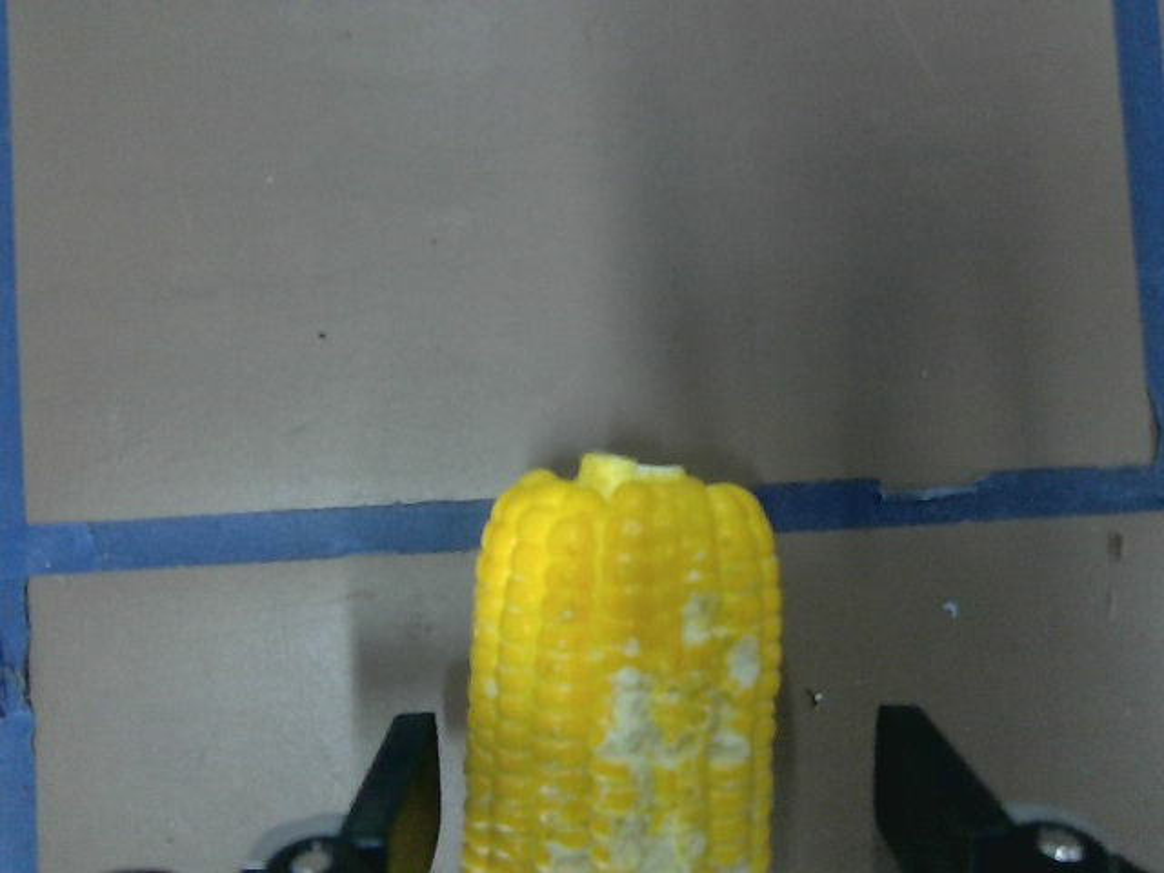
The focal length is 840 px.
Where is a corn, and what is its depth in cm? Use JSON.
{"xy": [624, 677], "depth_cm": 12.9}
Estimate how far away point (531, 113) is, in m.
0.176
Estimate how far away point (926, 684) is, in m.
0.173
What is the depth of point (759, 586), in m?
0.136
